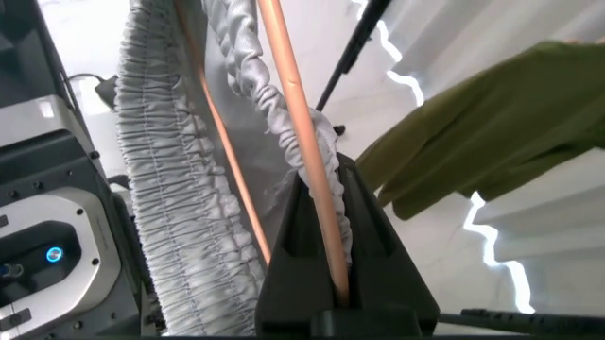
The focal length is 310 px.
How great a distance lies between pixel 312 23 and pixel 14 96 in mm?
1422

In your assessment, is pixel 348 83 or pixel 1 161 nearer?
pixel 1 161

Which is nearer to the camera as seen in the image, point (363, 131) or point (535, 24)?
point (535, 24)

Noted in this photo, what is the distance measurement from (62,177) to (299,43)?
51.50 inches

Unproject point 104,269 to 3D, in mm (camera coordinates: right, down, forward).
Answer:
(-214, 108, 326)

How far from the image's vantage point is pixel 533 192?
114.3 cm

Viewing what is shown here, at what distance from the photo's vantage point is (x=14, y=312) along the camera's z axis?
11.74 inches

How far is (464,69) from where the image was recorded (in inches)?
50.01

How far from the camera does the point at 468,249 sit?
1.31m

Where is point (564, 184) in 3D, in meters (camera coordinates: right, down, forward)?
(0.916, 0.048, 1.037)

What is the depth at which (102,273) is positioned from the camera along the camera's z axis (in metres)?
0.33

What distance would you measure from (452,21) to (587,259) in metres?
1.02

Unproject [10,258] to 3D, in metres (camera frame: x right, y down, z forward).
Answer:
(-0.315, 0.095, 0.324)

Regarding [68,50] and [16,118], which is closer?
[16,118]

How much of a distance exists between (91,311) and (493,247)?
1.48 meters

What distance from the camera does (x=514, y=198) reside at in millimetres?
1213

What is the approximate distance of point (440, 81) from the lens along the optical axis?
140.7cm

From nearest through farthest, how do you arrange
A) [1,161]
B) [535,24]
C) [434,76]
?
1. [1,161]
2. [535,24]
3. [434,76]

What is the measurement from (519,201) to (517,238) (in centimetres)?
16.3

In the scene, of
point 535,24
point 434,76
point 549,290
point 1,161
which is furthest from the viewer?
point 434,76

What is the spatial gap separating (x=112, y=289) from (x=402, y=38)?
162.4 centimetres

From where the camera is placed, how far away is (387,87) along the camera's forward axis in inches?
60.01

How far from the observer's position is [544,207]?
43.98 inches
